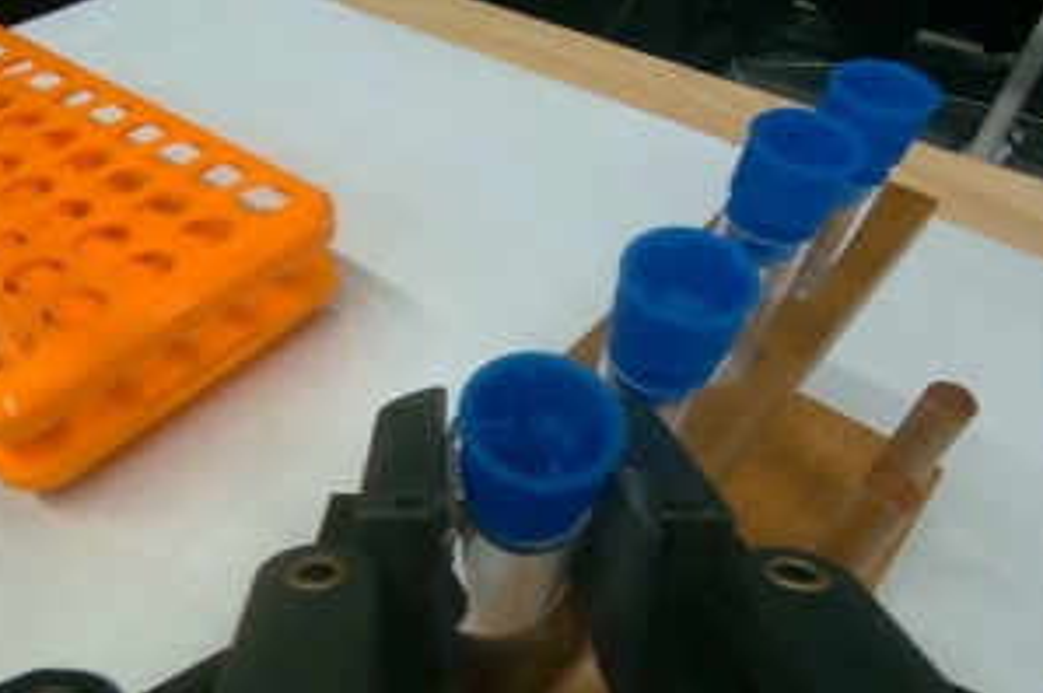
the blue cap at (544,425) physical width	17 mm
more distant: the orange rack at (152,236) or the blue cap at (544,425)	the orange rack
